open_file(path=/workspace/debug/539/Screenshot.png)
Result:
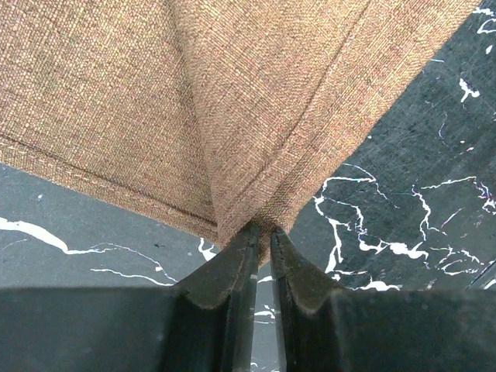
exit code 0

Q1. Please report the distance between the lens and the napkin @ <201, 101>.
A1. 127 millimeters

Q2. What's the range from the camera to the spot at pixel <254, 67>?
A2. 122 millimeters

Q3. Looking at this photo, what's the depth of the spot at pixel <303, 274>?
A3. 87 millimeters

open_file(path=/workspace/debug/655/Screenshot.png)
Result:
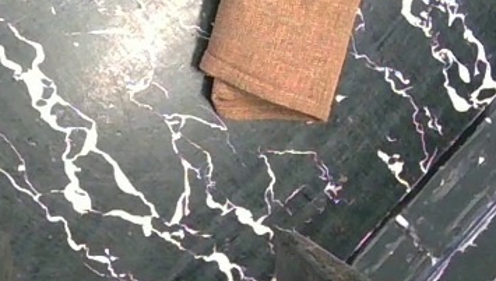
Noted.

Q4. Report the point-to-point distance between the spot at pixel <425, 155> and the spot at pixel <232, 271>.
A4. 161 millimeters

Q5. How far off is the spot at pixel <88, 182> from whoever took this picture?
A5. 343 millimeters

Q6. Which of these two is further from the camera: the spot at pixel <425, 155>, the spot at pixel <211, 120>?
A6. the spot at pixel <425, 155>

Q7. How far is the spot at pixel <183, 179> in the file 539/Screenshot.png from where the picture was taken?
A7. 151 millimeters

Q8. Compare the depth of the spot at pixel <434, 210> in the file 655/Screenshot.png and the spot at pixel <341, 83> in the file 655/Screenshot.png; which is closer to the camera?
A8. the spot at pixel <341, 83> in the file 655/Screenshot.png

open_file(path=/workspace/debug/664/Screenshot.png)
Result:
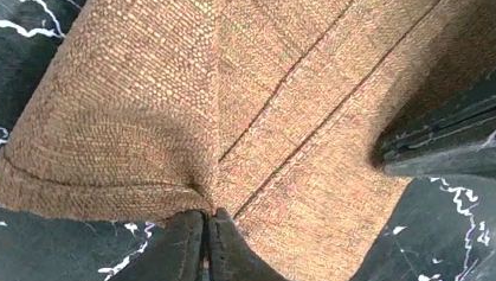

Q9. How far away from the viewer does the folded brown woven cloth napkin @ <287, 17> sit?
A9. 145 millimeters

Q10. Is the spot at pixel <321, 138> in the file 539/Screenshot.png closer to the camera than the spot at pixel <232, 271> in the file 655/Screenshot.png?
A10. yes

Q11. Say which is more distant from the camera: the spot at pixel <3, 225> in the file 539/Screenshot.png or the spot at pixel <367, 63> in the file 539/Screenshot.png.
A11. the spot at pixel <3, 225> in the file 539/Screenshot.png

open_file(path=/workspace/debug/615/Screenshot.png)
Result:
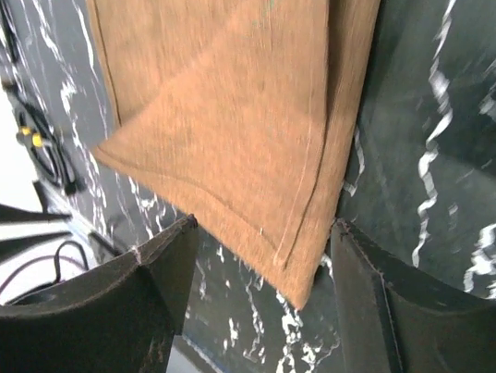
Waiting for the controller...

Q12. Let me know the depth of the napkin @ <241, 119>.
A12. 240 millimeters

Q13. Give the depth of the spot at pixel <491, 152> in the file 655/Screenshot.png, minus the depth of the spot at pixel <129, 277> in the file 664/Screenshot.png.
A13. 392 millimeters

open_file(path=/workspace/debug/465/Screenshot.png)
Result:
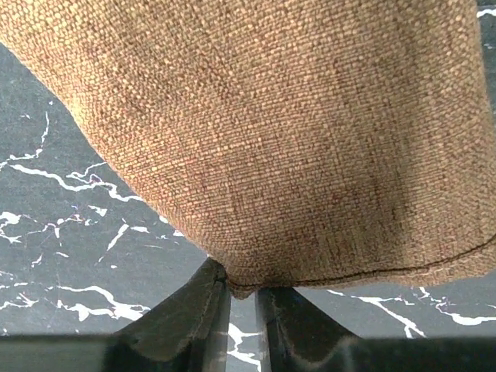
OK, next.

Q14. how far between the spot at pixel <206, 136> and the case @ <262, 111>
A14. 14 millimeters

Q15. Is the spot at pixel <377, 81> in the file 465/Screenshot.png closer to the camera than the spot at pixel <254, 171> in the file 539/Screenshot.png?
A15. yes

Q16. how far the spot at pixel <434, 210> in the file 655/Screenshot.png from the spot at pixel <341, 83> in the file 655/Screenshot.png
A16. 135 millimeters

